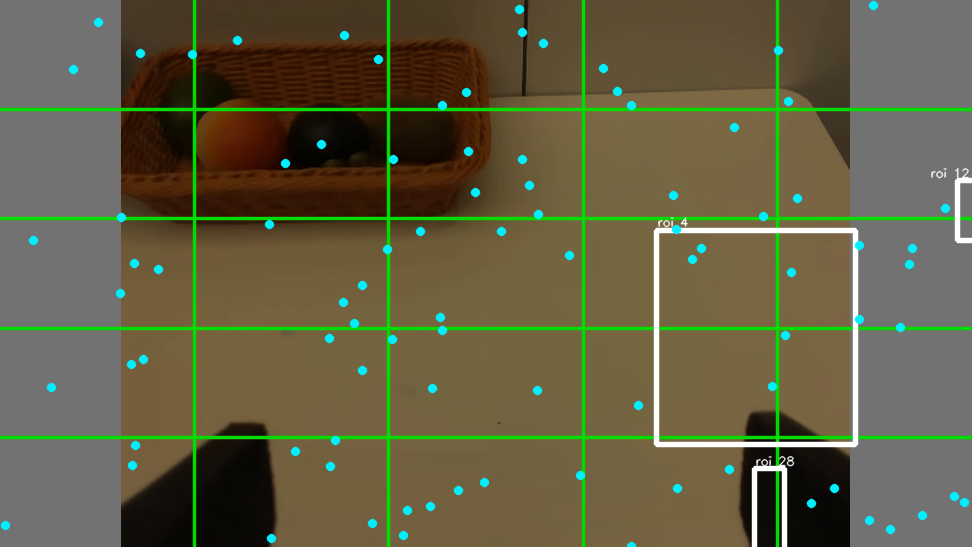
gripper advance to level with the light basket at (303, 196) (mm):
397
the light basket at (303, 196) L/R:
left
